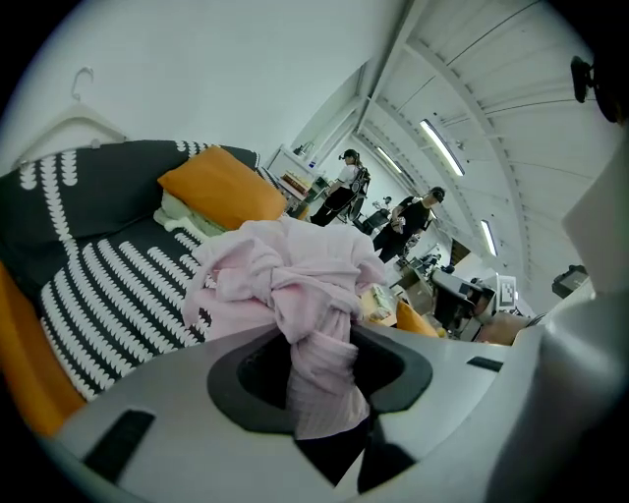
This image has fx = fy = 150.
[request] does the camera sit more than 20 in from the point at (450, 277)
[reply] Nope
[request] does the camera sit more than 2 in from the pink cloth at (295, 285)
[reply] Yep
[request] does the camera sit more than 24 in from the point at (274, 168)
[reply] Yep
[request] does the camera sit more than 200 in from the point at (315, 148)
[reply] Nope
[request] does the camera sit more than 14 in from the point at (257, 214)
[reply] Yep
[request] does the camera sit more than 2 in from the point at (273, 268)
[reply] Yep
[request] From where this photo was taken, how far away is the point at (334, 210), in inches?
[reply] 92.4 in
